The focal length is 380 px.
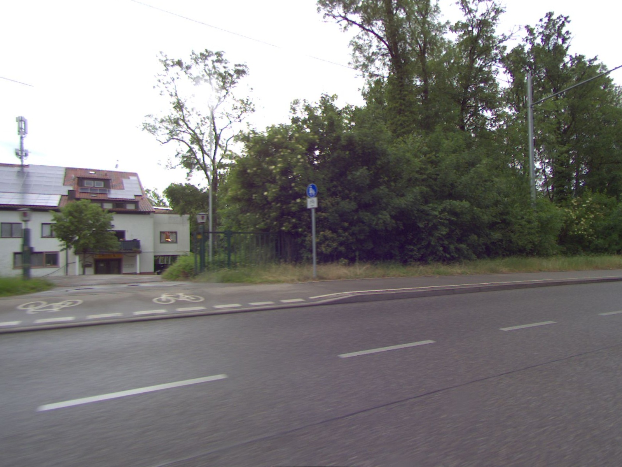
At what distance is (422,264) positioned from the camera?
14569mm

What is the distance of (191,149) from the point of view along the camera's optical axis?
131 feet

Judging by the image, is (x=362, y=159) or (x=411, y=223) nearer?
(x=362, y=159)

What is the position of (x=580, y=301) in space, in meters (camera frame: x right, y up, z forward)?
(6.03, -1.47, 8.44)

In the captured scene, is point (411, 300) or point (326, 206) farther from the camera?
point (326, 206)

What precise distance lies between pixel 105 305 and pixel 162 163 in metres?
40.5

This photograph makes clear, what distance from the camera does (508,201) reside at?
20.2 metres

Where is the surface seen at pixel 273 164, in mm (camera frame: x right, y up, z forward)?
(-1351, 2390, 13862)

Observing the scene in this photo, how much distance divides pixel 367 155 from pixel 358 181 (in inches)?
60.7

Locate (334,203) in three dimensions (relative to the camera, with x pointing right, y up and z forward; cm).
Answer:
(90, 111, 1473)

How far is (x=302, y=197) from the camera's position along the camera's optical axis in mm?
14151

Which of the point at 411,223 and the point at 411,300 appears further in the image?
the point at 411,223

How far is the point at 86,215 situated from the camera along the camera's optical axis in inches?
1033

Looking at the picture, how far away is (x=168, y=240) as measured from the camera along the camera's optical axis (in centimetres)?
4685

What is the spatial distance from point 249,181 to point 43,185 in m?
42.8

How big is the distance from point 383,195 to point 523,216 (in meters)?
8.72

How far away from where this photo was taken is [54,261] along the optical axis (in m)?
39.5

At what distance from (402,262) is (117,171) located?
53.6 m

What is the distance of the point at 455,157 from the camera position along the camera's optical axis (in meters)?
18.9

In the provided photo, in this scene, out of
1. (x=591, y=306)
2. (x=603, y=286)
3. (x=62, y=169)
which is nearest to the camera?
(x=591, y=306)

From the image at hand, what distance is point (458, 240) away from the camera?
17.5m

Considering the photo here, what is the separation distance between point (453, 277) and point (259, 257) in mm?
7404

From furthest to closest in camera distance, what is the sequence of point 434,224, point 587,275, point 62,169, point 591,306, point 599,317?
point 62,169 → point 434,224 → point 587,275 → point 591,306 → point 599,317
